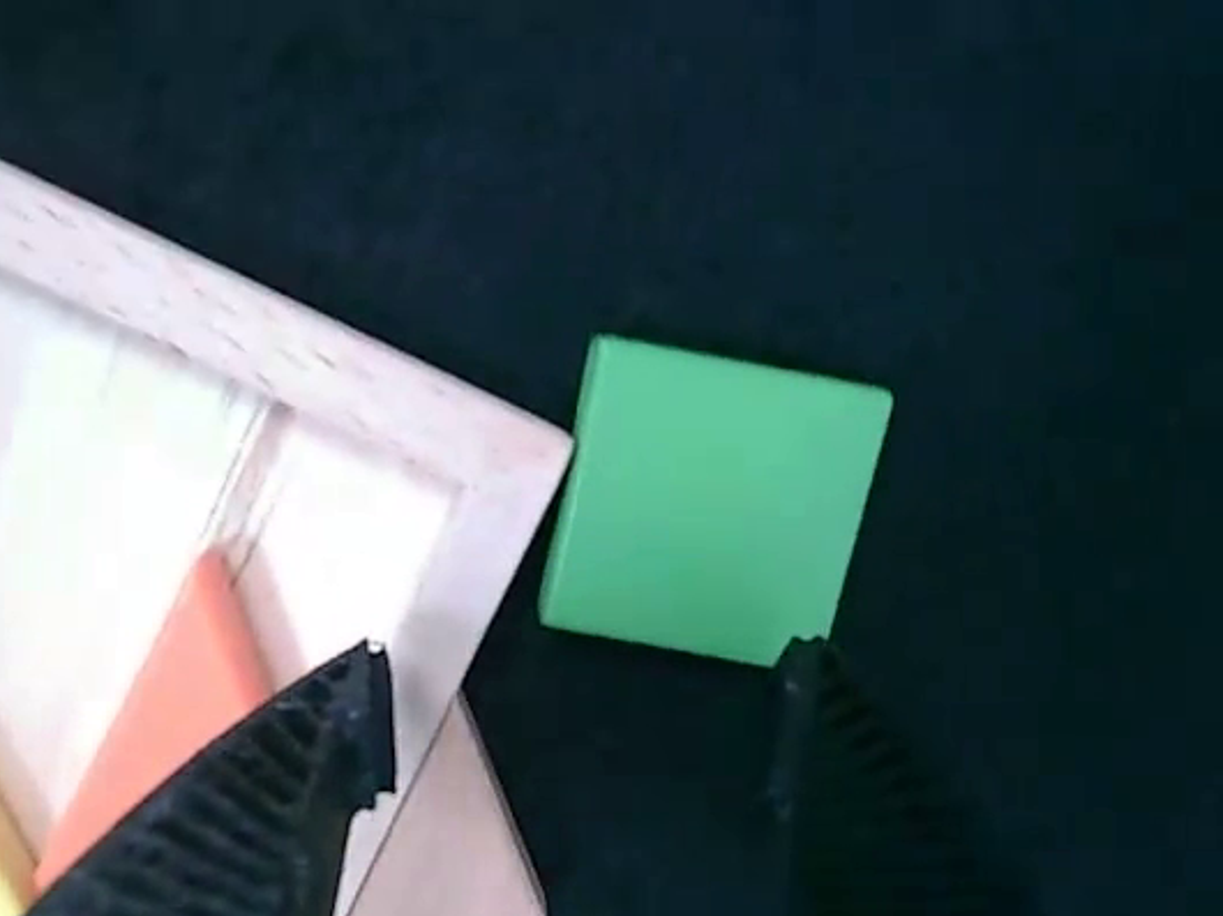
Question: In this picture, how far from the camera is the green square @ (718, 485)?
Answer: 12.6 cm, roughly.

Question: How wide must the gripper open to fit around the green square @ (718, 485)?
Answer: Somewhere near 3.5 cm.

